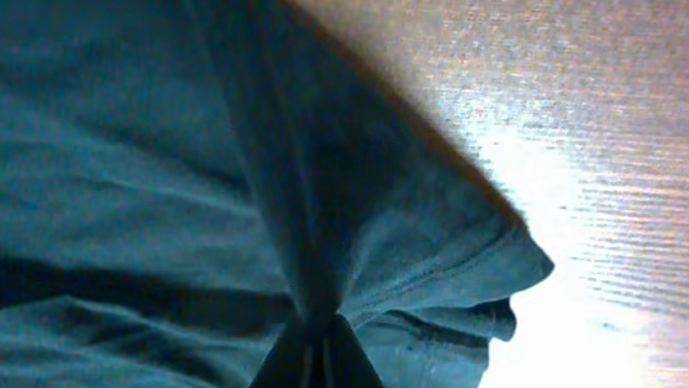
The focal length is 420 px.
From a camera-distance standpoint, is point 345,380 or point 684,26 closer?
point 345,380

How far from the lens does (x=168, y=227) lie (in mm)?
155

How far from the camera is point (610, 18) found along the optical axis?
0.126 meters

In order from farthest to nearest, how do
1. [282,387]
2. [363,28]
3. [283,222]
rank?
1. [283,222]
2. [363,28]
3. [282,387]

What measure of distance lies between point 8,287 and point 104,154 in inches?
3.27

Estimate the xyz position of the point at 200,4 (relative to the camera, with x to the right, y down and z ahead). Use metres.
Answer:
(-0.043, -0.056, 0.119)

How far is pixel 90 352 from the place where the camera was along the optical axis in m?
0.176

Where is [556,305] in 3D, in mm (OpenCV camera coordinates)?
(87, 46, 177)

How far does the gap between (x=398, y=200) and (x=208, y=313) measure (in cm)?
9.4

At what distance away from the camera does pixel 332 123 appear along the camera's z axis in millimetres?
139

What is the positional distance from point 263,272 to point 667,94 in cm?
15.2

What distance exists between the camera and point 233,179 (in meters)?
0.146

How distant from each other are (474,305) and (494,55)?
97 millimetres

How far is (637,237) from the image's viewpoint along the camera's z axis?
0.162 metres

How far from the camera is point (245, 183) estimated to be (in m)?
0.146

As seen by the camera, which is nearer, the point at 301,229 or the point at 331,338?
the point at 331,338

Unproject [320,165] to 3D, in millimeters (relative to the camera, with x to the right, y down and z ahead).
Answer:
(-8, -10, 145)

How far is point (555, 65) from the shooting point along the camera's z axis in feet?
0.432

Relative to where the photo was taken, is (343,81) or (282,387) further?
(343,81)

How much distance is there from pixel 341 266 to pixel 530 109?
0.280 feet

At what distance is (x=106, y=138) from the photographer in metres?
0.136

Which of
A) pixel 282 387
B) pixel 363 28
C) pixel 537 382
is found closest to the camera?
pixel 282 387

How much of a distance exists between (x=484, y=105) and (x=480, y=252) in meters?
0.055
